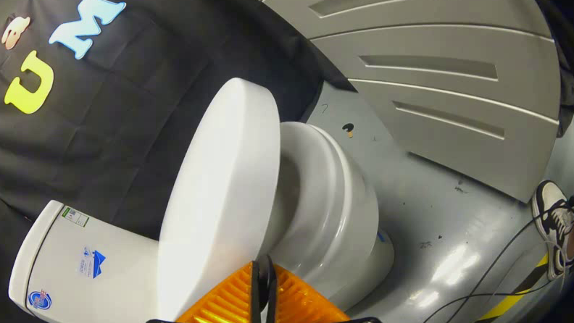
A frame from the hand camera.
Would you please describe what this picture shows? A tilted view shows an orange gripper in front of a white toilet with its lid partly raised, between a black cloth with colourful letters and a grey panelled wall.
Estimate depth: the grey floor at [448, 244]. roughly 36.9cm
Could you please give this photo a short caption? Orange gripper near a white toilet
Distance to point [264, 82] exceeds distance to point [452, 241] by how much? roughly 63.4cm
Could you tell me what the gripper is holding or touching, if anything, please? It doesn't appear to be holding anything, though it is in front of the toilet and I can't tell whether it is touching it.
camera to the grey panelled wall at [427, 56] distance pls roughly 18.8cm
Pick the farther one: the black cloth booth wall at [101, 114] or the toilet tank at [86, 273]. the black cloth booth wall
